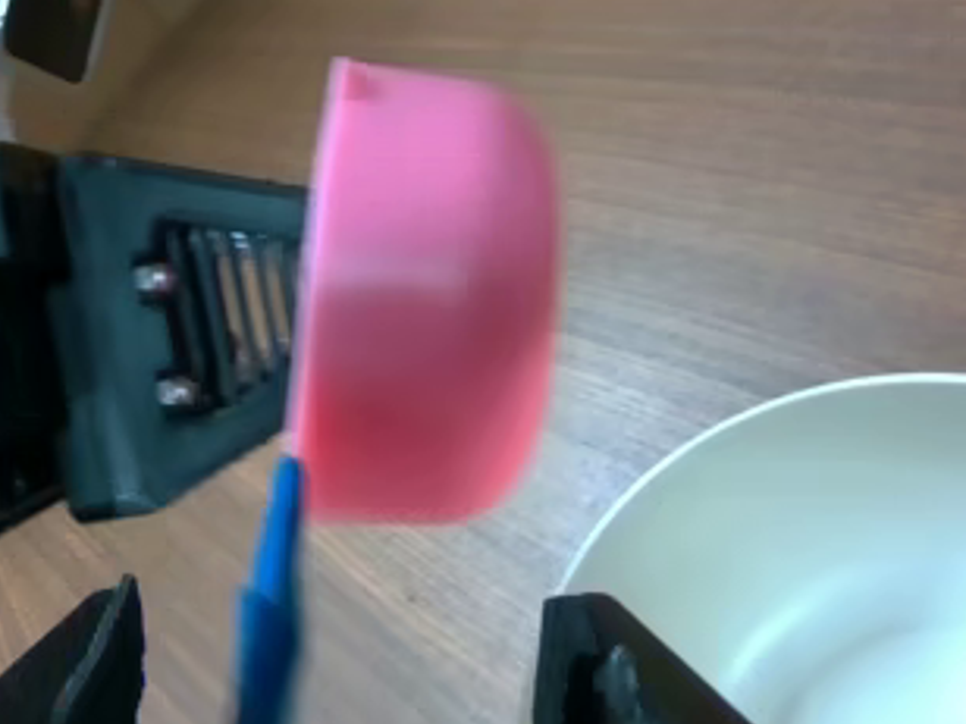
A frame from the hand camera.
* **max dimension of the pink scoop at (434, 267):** 6.5 centimetres
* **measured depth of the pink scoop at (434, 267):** 13.3 centimetres
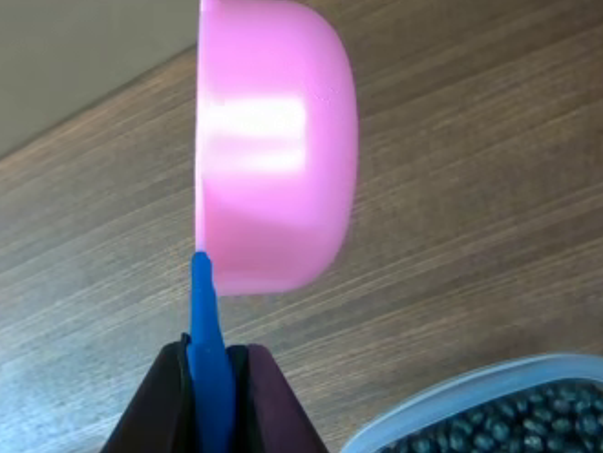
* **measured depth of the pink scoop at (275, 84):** 10.9 centimetres
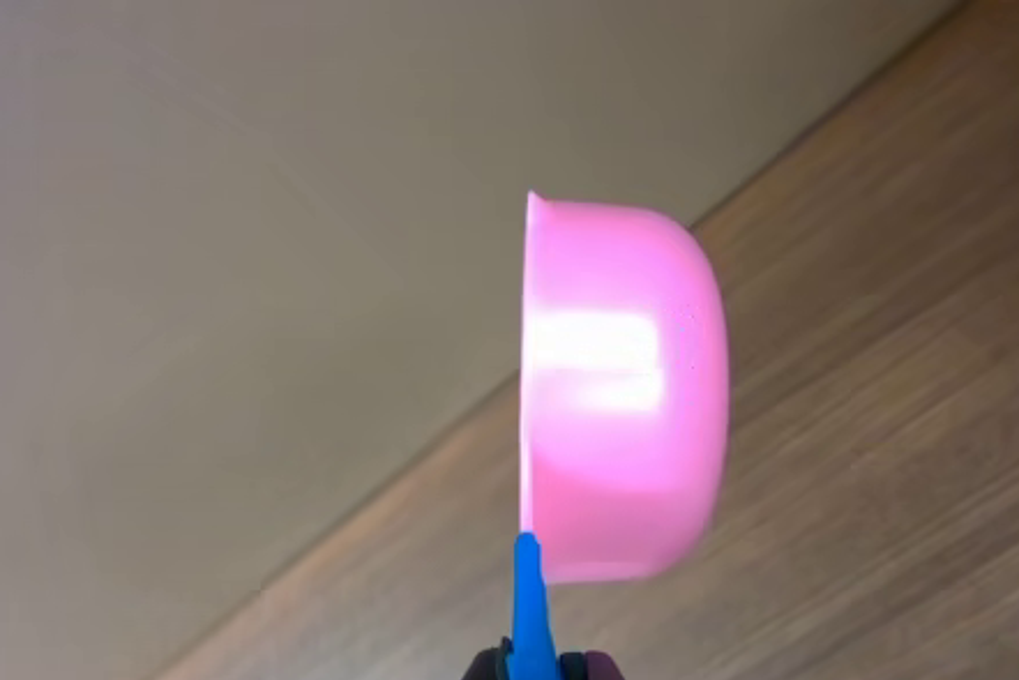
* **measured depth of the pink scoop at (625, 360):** 10.8 centimetres
